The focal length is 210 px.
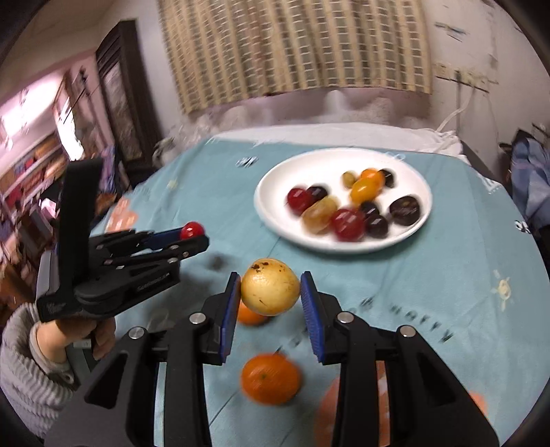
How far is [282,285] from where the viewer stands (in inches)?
4.49

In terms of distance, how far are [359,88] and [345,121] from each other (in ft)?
0.67

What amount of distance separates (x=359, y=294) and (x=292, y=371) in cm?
9.7

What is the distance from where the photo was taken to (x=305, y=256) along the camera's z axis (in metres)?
0.24

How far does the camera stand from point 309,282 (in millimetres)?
108

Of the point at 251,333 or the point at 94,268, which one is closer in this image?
the point at 94,268

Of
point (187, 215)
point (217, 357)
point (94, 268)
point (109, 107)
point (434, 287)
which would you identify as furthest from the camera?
point (109, 107)

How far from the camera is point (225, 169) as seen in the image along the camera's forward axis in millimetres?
471

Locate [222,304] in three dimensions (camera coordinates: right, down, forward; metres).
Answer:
(-0.022, 0.036, 0.089)

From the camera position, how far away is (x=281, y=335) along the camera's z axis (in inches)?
6.76

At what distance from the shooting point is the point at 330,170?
363 mm

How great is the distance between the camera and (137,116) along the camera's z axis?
1165 millimetres

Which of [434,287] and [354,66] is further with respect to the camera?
[354,66]

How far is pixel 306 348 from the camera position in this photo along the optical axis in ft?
0.51

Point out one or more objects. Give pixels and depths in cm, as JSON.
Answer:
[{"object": "yellow spotted fruit", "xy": [270, 287], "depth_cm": 11.2}, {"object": "white plate", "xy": [275, 186], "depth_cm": 33.9}]

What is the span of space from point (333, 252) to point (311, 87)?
2.929 feet

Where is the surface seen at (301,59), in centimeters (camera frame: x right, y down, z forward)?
(13.0, -74.2, 73.0)

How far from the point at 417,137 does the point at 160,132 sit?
1.72 meters
